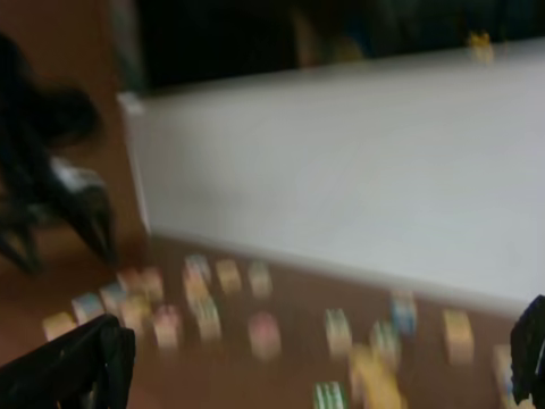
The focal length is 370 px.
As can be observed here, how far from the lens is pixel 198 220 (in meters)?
1.013

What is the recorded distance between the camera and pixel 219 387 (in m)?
0.448

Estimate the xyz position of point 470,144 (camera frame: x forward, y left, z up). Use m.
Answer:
(0.549, -0.310, 0.093)

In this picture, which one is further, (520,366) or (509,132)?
(509,132)

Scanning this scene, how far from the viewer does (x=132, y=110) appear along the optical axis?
1097 mm

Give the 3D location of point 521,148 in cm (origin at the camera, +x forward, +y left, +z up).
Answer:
(50.6, -36.5, 8.2)

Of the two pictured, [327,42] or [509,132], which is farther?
[327,42]

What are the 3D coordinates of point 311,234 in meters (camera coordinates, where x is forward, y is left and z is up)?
(0.781, -0.085, -0.064)

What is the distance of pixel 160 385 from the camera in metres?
0.460

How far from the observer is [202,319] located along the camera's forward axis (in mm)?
603

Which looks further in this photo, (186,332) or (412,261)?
(412,261)

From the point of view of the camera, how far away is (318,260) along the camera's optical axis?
0.784m

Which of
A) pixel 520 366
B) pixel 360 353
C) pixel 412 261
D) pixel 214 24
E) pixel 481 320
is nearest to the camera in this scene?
pixel 520 366

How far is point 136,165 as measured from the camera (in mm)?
1137

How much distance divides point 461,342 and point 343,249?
310 millimetres

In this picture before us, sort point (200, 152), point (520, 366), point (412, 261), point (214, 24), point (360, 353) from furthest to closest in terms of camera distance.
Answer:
point (200, 152), point (214, 24), point (412, 261), point (360, 353), point (520, 366)

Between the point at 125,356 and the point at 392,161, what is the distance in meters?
0.605

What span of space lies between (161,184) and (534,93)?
2.988ft

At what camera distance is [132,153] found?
3.667 ft

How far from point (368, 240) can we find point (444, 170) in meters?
0.196

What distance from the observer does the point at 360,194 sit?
27.09 inches

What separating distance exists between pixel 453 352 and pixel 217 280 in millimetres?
460

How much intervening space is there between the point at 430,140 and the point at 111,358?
596 millimetres
